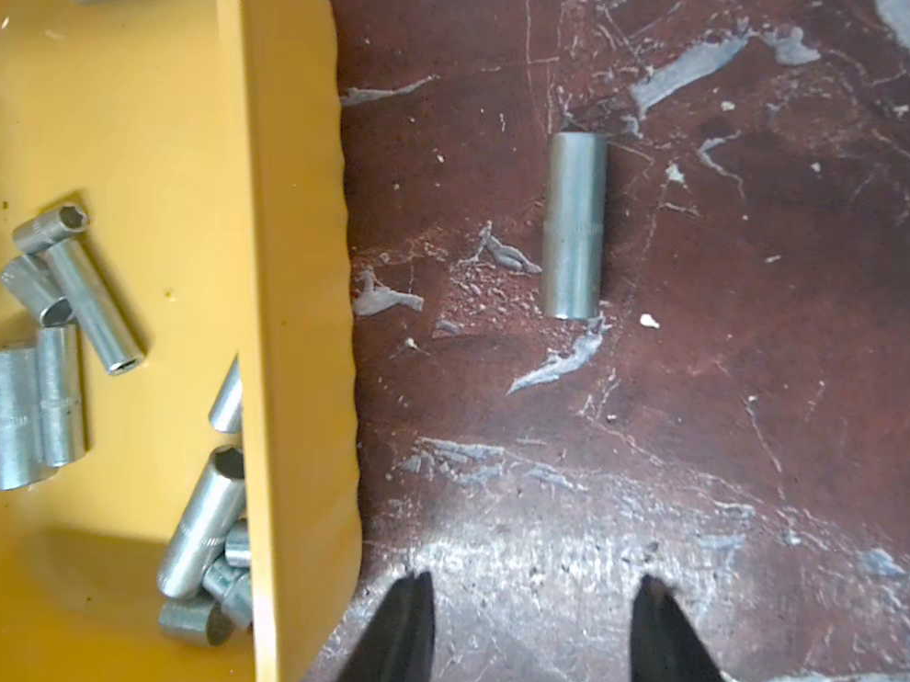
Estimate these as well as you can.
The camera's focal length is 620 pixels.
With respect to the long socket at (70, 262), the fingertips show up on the right side of the frame.
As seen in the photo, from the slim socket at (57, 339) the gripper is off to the right.
